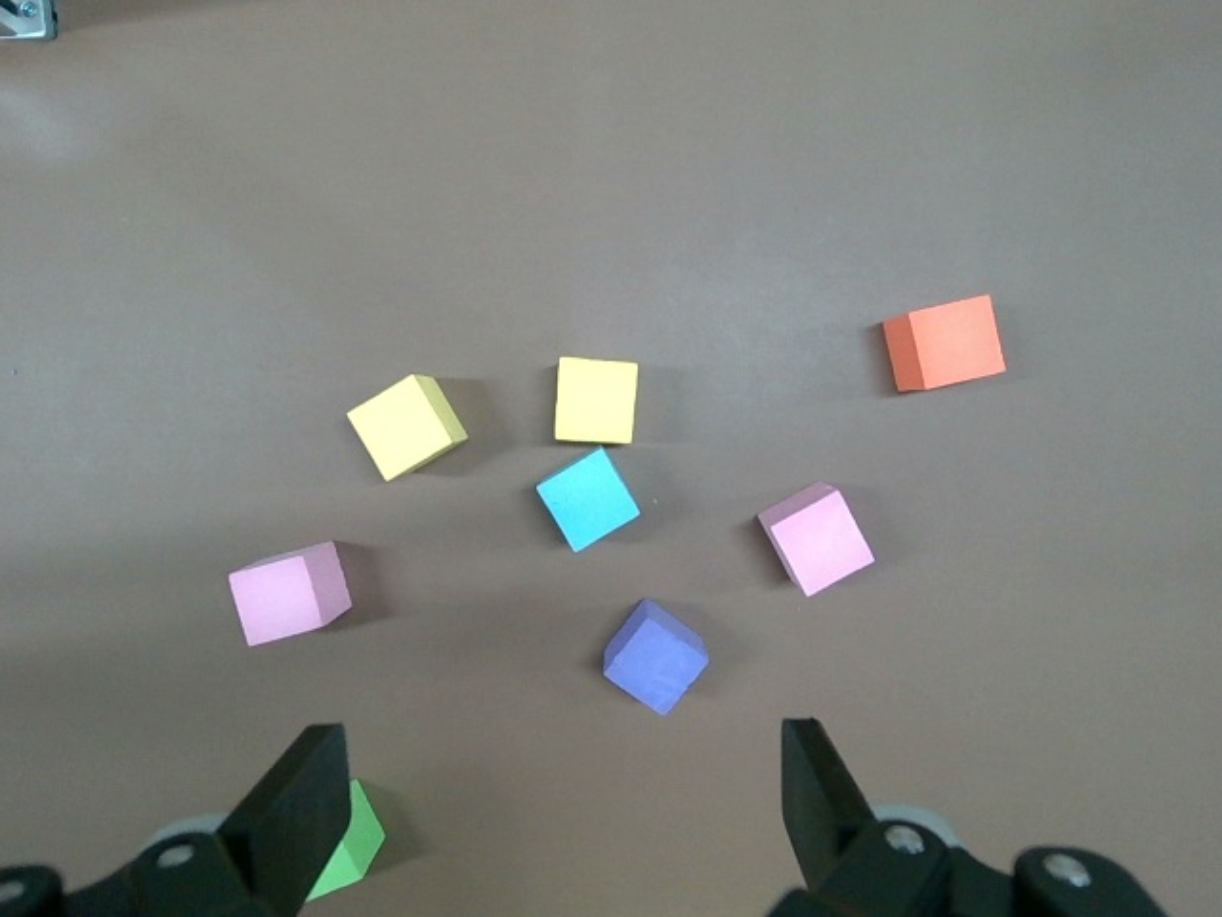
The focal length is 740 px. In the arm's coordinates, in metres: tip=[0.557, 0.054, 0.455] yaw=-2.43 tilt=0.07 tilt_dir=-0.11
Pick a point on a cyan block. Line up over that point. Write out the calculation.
Cyan block: at (587, 497)
Spot straight below the gripper: (621, 505)
Error right in the image ≈ -0.025 m
Error up in the image ≈ 0.006 m
Image right, in the arm's axes = (cos(yaw), sin(yaw)) = (cos(-2.43), sin(-2.43)) = (-0.757, -0.653)
Image up, in the arm's axes = (-sin(yaw), cos(yaw)) = (0.653, -0.757)
Move = error right × image right + error up × image up = -0.025 × (-0.757, -0.653) + 0.006 × (0.653, -0.757) = (0.023, 0.012) m
Target = tip + move = (0.557, 0.054) + (0.023, 0.012) = (0.580, 0.066) m
Length of the move = √(0.023² + 0.012²) = 0.026 m
Lined up before moving (within 0.02 m)? 0.026 ≥ 0.02, so no
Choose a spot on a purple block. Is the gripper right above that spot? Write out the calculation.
Purple block: at (655, 658)
Spot straight below the gripper: (621, 505)
Error right in the image ≈ 0.026 m
Error up in the image ≈ -0.120 m
Image right, in the arm's axes = (cos(yaw), sin(yaw)) = (cos(-2.43), sin(-2.43)) = (-0.757, -0.653)
Image up, in the arm's axes = (-sin(yaw), cos(yaw)) = (0.653, -0.757)
Move = error right × image right + error up × image up = 0.026 × (-0.757, -0.653) + (-0.120) × (0.653, -0.757) = (-0.098, 0.074) m
Target = tip + move = (0.557, 0.054) + (-0.098, 0.074) = (0.459, 0.128) m
Length of the move = √((-0.098)² + 0.074²) = 0.123 m
Lined up (within 0.02 m)? 0.123 ≥ 0.02, so no
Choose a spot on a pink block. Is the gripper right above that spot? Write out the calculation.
Pink block: at (812, 530)
Spot straight below the gripper: (621, 505)
Error right in the image ≈ 0.145 m
Error up in the image ≈ -0.020 m
Image right, in the arm's axes = (cos(yaw), sin(yaw)) = (cos(-2.43), sin(-2.43)) = (-0.757, -0.653)
Image up, in the arm's axes = (-sin(yaw), cos(yaw)) = (0.653, -0.757)
Move = error right × image right + error up × image up = 0.145 × (-0.757, -0.653) + (-0.020) × (0.653, -0.757) = (-0.123, -0.080) m
Target = tip + move = (0.557, 0.054) + (-0.123, -0.080) = (0.434, -0.026) m
Length of the move = √((-0.123)² + (-0.080)²) = 0.147 m
Lined up (within 0.02 m)? 0.147 ≥ 0.02, so no
